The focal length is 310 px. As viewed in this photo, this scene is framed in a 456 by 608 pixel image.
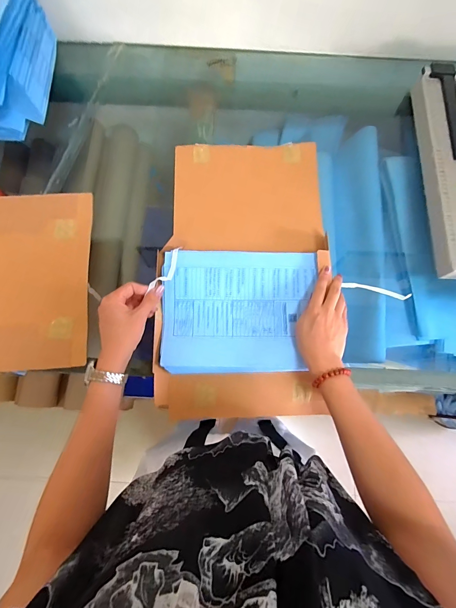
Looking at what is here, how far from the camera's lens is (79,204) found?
537mm

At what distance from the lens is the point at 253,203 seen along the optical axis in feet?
2.235

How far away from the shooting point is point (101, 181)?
0.971 metres

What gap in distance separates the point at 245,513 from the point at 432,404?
1.252 meters

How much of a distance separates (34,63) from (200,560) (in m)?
0.848

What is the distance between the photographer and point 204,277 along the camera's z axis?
54.8 centimetres

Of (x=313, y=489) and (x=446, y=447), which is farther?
(x=446, y=447)

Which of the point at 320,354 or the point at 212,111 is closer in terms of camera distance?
the point at 320,354

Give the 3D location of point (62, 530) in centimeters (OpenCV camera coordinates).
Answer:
(-19.3, 26.5, 36.0)

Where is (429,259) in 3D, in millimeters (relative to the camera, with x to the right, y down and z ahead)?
(446, -98, 683)

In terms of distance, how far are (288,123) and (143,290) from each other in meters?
0.736

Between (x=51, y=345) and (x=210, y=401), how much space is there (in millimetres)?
277

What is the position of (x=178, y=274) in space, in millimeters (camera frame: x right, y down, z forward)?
(-86, -51, 541)

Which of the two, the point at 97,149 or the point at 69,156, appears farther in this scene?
the point at 97,149

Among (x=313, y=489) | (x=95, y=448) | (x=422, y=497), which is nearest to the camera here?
(x=313, y=489)

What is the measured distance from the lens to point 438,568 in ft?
0.949

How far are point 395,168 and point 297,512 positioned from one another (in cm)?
78.9

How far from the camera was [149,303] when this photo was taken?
0.470 meters

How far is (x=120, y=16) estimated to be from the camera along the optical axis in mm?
722

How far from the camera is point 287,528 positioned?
24.0 centimetres

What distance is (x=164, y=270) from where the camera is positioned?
21.11 inches

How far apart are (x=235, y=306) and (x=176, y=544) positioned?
37.4cm

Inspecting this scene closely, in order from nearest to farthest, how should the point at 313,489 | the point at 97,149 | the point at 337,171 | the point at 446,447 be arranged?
the point at 313,489 → the point at 337,171 → the point at 97,149 → the point at 446,447
